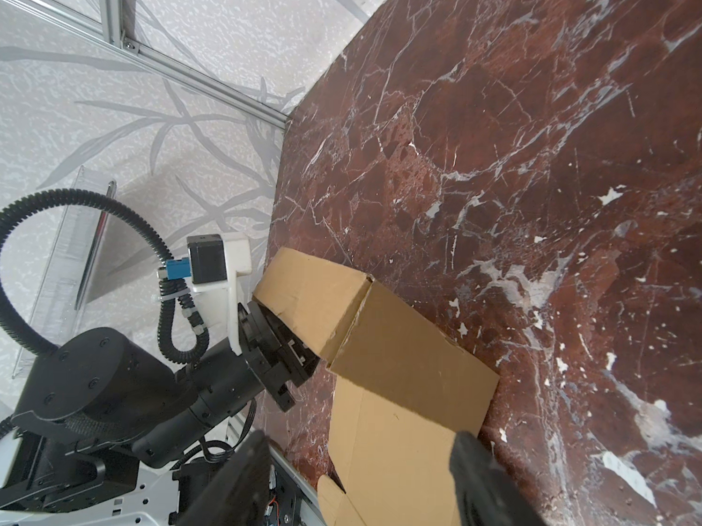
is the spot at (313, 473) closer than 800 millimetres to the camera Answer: yes
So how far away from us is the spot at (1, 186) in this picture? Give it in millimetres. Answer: The camera is 610 millimetres from the spot at (1, 186).
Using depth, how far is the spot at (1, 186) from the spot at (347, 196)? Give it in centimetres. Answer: 66.5 centimetres
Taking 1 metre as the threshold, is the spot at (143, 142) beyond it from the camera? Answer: no
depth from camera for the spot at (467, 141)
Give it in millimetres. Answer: 320 millimetres or so.
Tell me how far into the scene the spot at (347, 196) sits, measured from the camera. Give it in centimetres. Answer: 50.4 centimetres.
